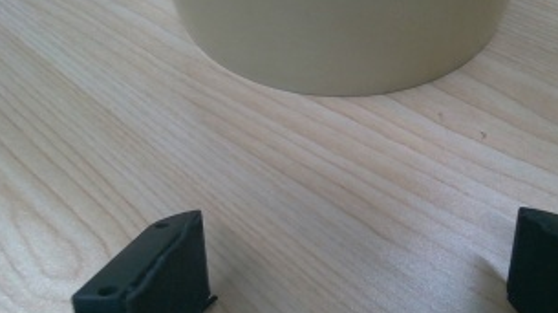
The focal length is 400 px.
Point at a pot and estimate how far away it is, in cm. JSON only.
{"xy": [344, 30], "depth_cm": 11.3}
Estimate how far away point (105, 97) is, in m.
0.136
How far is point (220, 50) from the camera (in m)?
0.136
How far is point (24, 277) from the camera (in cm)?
10.4
